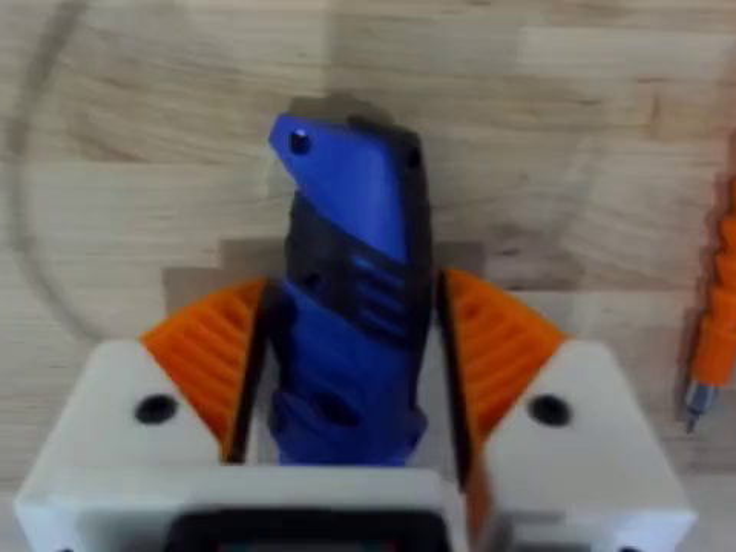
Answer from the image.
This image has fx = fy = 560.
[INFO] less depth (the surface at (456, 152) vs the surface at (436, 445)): The surface at (456, 152).
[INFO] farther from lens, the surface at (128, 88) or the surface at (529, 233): The surface at (529, 233).
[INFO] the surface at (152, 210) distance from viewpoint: 18.6 cm.
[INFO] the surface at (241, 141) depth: 18.1 cm.
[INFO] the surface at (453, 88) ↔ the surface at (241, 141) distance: 7.2 cm.
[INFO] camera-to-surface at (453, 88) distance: 18.5 cm.
